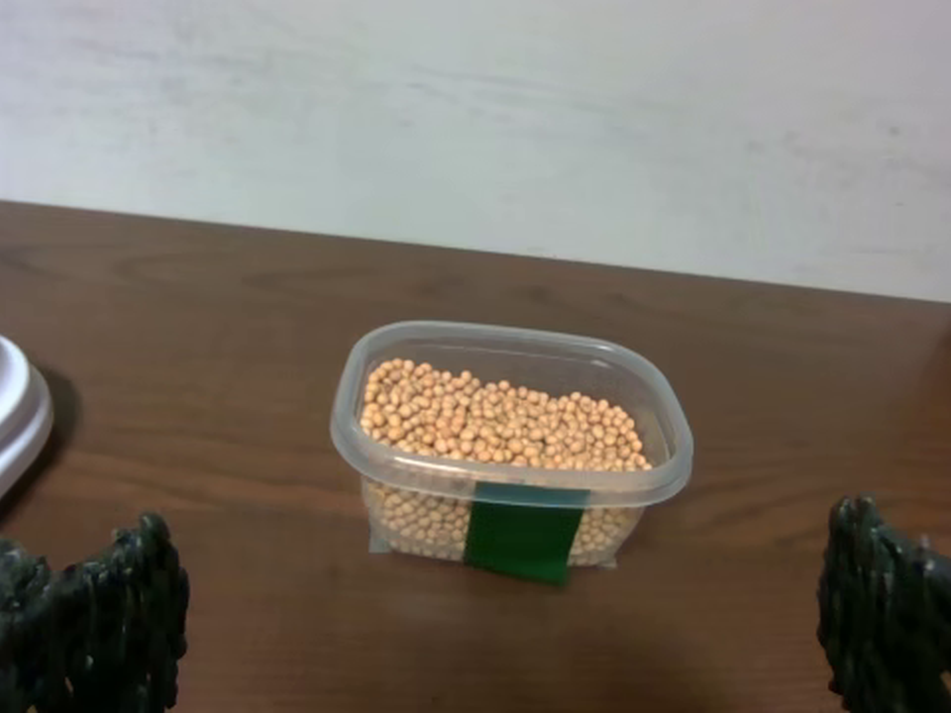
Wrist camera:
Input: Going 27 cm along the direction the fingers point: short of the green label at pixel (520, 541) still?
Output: No.
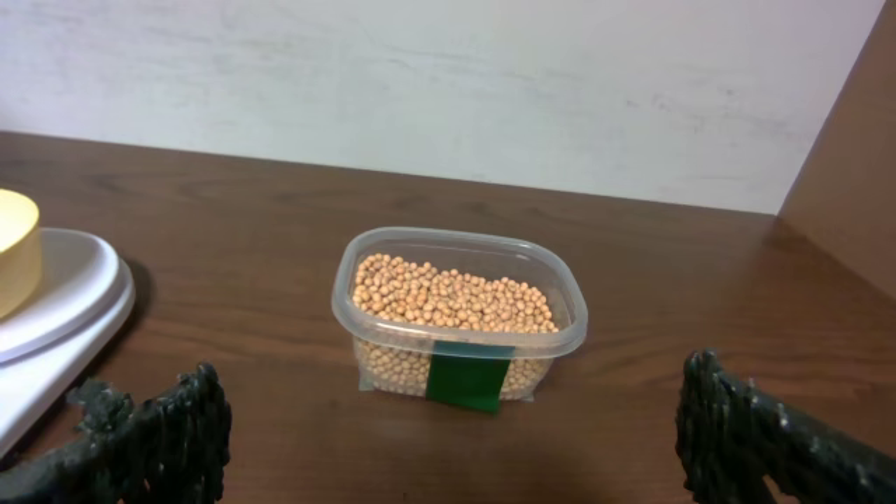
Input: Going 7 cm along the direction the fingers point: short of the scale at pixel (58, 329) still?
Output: Yes.
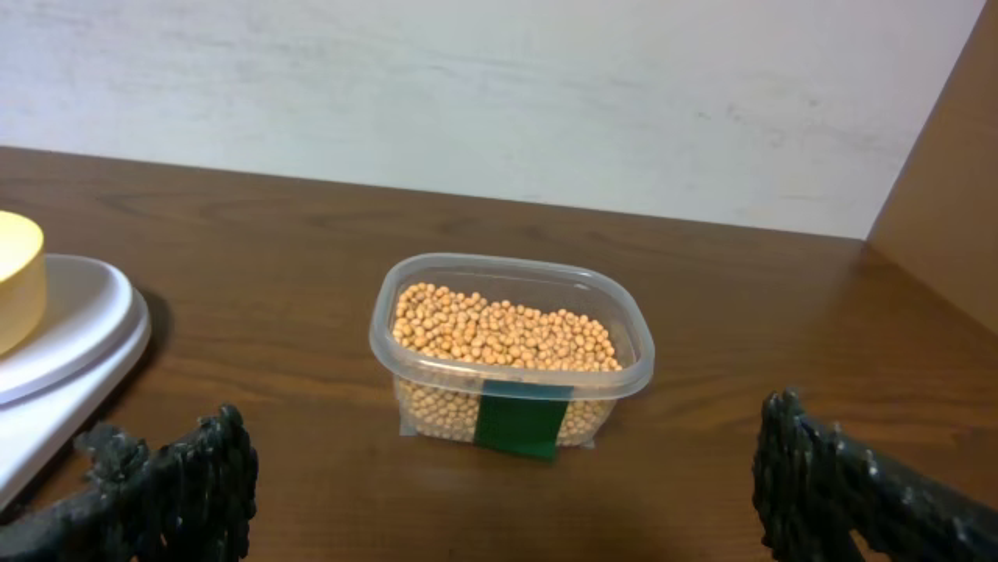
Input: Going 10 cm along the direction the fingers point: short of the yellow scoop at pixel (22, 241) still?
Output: Yes.
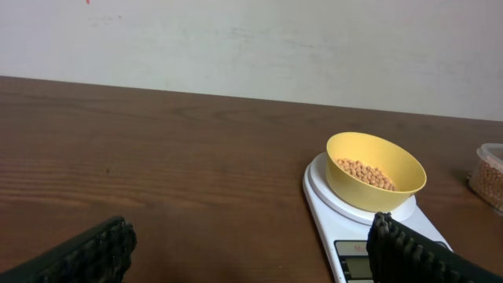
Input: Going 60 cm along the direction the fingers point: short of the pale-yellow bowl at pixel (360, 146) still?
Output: No.
